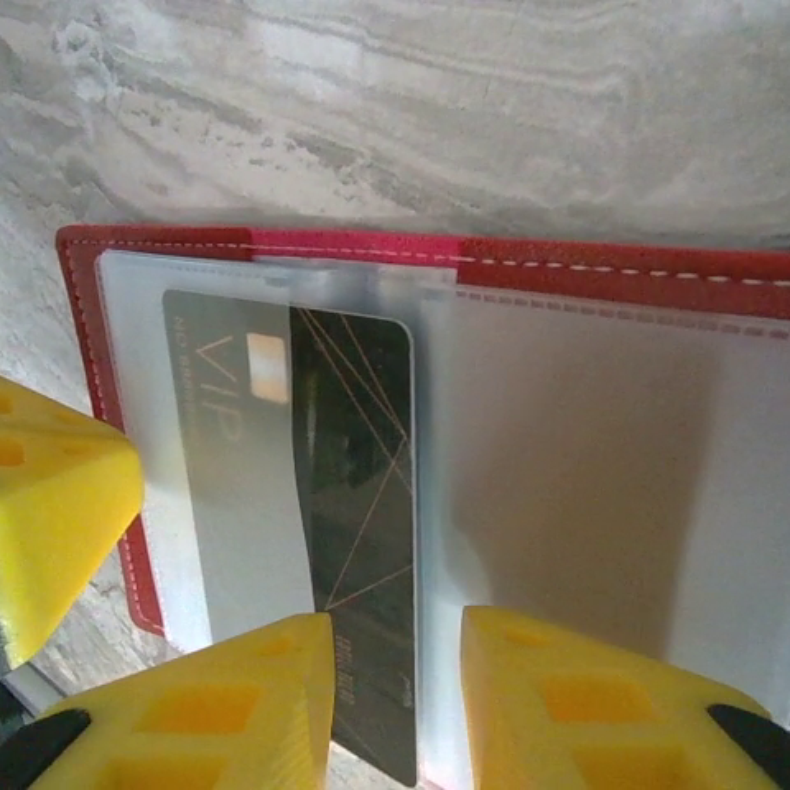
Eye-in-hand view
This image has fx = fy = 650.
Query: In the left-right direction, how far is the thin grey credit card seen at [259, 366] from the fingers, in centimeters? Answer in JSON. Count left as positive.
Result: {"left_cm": 2.3}
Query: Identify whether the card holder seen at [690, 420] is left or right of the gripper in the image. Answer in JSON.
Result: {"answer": "right"}
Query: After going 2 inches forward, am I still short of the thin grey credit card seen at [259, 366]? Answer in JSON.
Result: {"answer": false}
